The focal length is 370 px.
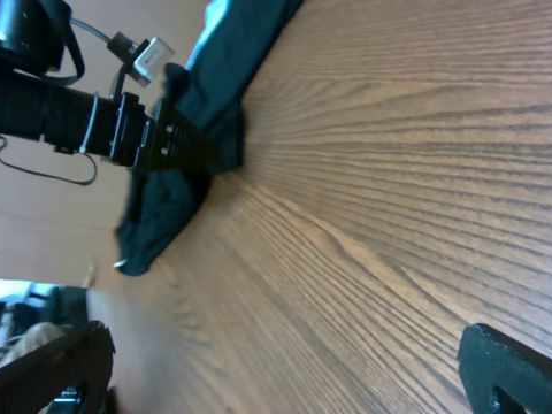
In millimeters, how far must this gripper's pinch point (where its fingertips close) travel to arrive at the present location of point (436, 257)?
147

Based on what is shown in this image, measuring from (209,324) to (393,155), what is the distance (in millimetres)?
254

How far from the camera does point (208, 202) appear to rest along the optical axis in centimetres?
49.2

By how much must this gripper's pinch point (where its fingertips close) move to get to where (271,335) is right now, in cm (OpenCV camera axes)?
(-0.5, 7.0, 20.9)

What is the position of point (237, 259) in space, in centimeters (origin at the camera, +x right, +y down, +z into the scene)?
(-3.9, 5.4, 38.7)

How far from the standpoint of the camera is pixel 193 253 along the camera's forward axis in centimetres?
47.8

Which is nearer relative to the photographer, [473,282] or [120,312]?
[473,282]

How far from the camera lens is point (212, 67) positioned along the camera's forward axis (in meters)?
0.59

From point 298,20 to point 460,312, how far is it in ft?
1.30

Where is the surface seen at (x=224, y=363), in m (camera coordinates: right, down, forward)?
(-0.047, 0.145, 0.345)

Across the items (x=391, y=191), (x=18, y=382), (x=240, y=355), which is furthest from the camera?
(x=240, y=355)

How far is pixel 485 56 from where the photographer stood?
228 mm

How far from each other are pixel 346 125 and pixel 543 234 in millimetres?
177

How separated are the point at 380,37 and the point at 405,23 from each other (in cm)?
2.5

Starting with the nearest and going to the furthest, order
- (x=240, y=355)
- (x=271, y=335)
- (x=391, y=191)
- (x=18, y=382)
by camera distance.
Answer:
(x=18, y=382), (x=391, y=191), (x=271, y=335), (x=240, y=355)

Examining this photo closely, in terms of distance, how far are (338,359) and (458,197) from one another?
12.7 cm

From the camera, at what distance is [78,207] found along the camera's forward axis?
0.86 m

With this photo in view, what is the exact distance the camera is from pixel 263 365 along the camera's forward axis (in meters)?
0.30

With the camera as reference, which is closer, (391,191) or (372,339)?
(372,339)

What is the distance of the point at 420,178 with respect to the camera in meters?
0.24

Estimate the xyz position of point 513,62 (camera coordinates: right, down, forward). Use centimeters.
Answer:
(13.8, -8.4, 21.1)

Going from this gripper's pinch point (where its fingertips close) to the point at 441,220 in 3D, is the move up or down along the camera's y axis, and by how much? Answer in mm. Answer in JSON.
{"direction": "up", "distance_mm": 27}

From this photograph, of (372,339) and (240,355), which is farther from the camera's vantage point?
(240,355)

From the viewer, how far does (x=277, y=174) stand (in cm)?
37.8

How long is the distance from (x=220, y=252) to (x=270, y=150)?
12.7cm

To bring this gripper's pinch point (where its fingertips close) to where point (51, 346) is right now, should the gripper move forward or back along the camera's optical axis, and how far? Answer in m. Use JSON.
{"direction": "back", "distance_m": 0.017}

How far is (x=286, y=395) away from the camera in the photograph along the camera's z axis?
0.885 feet
